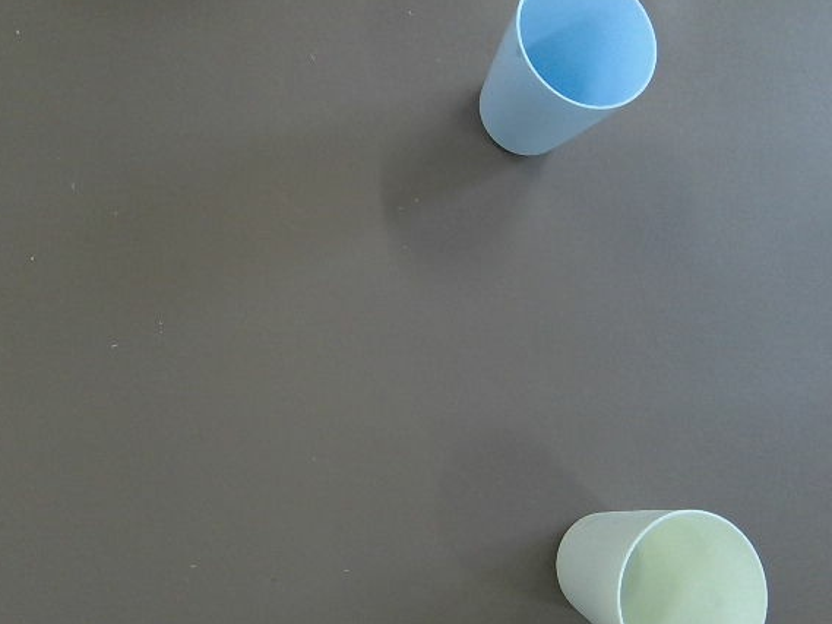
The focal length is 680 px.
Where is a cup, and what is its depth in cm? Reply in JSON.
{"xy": [668, 582], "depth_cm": 35.8}
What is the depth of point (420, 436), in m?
0.370
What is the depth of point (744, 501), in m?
0.407
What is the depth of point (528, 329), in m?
0.394
